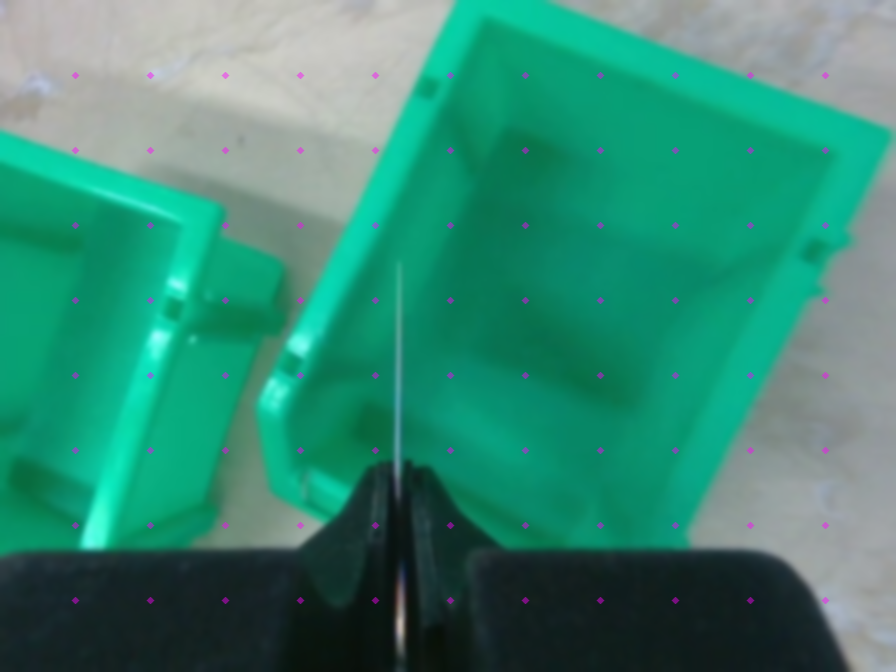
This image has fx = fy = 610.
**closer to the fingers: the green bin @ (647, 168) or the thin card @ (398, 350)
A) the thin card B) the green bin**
A

